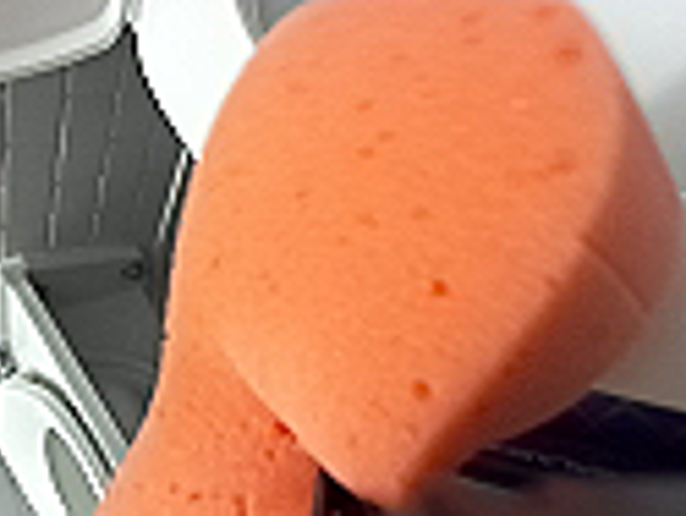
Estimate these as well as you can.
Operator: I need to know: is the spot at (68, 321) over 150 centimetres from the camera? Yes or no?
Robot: No.
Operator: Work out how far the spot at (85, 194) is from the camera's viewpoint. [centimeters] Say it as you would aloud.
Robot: Seventy-nine centimetres.
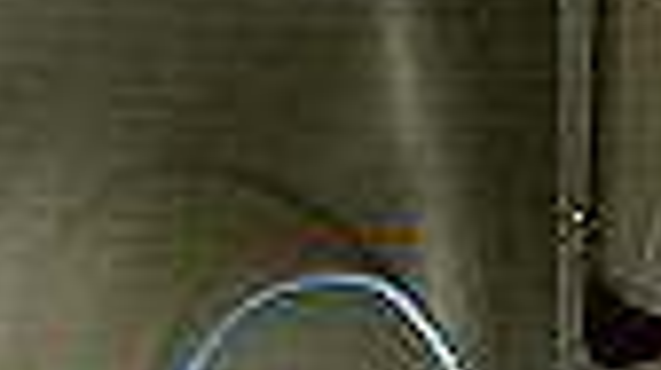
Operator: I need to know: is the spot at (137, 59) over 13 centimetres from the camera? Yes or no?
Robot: Yes.
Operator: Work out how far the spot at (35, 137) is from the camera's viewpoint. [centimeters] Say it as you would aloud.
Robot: Seventeen centimetres.
